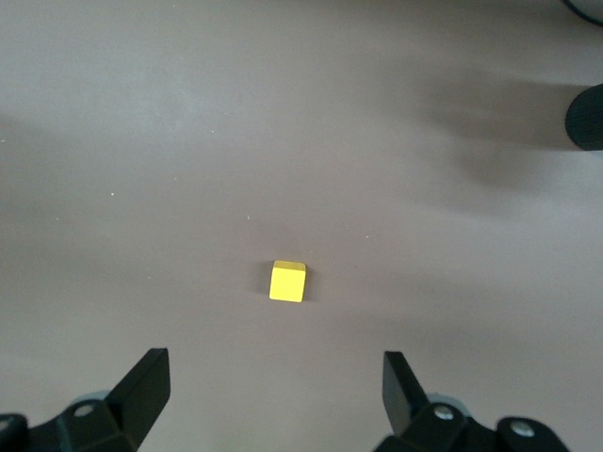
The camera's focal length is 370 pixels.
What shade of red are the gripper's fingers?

Black

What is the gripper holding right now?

The gripper is open and isn't holding anything.

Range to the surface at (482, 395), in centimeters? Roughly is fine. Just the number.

62

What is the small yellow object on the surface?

It is a yellow block.

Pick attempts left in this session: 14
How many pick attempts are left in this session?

14 pick attempts

